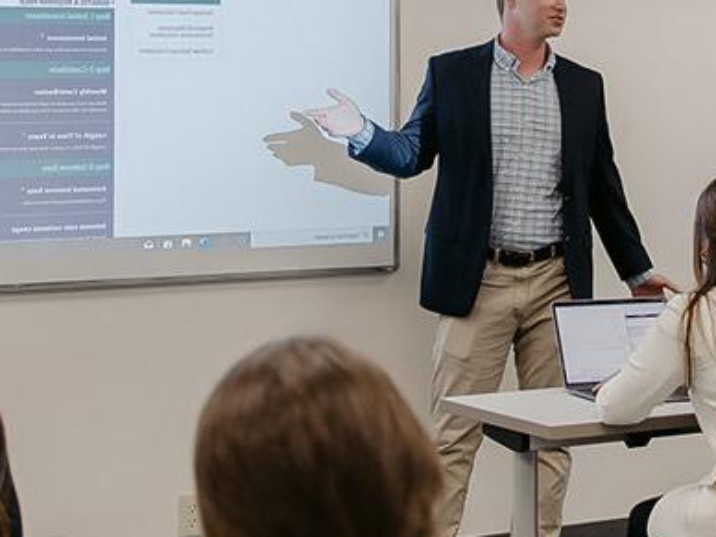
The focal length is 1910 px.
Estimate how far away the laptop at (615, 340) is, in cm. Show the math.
Edges: (554, 307), (668, 307)
Real size ≈ 27.8 cm
Size in pixels = 668 − 554 = 114 px
Depth = focal length × real size ÷ size in pixels = 1910 × 27.8 ÷ 114 = 465.8 cm
